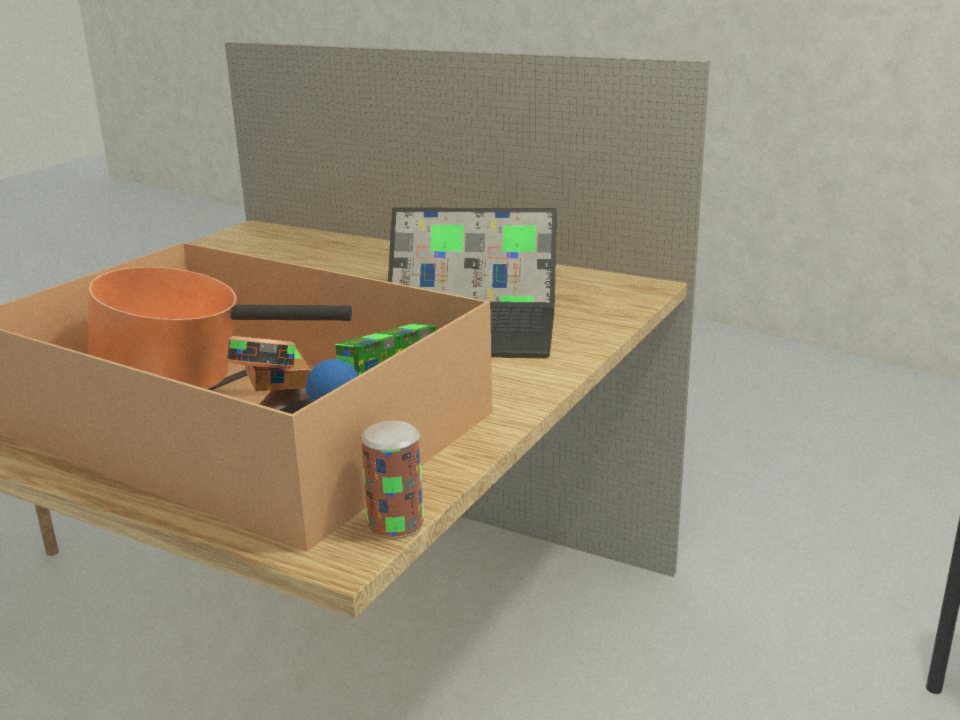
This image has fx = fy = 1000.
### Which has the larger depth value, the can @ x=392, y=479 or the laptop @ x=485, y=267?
My answer is the laptop.

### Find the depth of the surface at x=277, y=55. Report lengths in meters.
The depth is 2.2 m.

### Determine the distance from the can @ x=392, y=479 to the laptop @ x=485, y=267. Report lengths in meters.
Close to 0.8 m.

